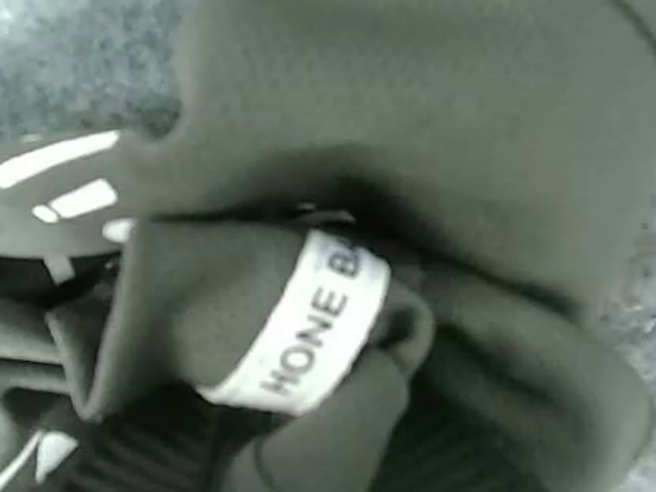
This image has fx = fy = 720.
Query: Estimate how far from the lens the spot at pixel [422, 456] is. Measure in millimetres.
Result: roughly 96 mm
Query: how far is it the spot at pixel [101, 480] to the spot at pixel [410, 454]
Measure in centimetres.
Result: roughly 3.9 cm
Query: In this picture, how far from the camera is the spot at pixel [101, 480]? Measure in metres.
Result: roughly 0.090 m
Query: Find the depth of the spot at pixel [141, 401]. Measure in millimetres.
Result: roughly 103 mm
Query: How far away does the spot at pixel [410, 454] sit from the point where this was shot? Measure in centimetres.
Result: roughly 9.7 cm
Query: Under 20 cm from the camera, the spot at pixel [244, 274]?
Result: yep
